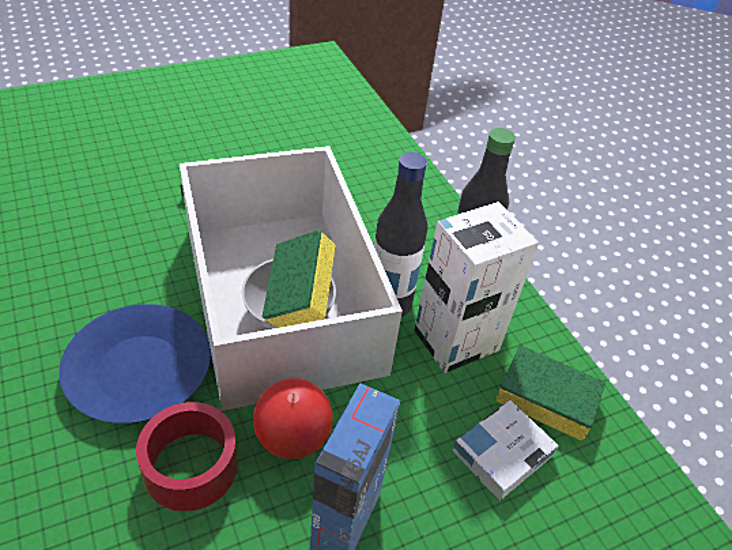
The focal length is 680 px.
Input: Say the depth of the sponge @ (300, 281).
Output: That's 76.8 cm.
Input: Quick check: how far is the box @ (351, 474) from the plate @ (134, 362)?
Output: Roughly 37.1 cm in a straight line.
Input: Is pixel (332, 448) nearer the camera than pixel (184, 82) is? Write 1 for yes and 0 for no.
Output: 1
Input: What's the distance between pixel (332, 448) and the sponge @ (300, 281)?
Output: Straight line: 26.0 cm.
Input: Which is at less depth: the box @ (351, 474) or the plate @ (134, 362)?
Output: The box, by the look of it.
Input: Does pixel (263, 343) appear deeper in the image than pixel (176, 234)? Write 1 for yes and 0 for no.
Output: 0
